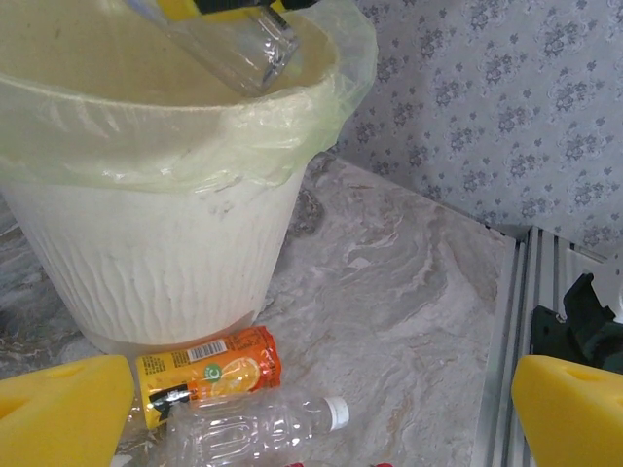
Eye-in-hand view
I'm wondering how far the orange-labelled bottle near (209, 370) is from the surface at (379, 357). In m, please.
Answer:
about 0.204 m
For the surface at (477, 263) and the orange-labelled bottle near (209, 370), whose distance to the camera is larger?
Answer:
the surface at (477, 263)
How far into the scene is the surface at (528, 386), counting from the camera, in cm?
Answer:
about 8.7 cm
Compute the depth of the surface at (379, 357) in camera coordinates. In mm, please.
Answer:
about 450 mm
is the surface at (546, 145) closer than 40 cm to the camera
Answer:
nope
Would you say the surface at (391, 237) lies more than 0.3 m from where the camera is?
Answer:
yep
